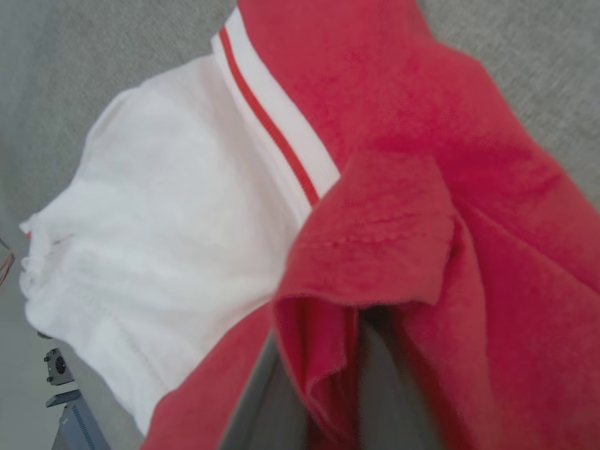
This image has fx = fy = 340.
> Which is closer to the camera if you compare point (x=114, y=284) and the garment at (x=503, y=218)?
garment at (x=503, y=218)
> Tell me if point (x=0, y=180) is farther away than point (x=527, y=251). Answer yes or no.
Yes.
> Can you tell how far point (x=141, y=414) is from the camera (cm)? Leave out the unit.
11.1
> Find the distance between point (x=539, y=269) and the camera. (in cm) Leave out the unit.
7.1
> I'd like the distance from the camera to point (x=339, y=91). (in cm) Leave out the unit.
9.0
